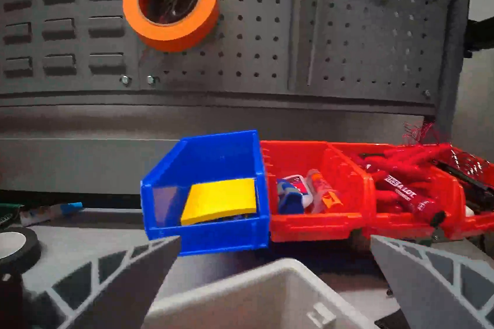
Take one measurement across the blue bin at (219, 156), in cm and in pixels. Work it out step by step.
Actual span ≈ 10.5 cm
Opposite edges: (141, 202), (266, 188)
Apparent span = sqrt((266 - 141)^2 + (202 - 188)^2) = 126 px
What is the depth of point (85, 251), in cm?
38.4
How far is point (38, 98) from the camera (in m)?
0.381
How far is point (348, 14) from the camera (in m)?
0.391
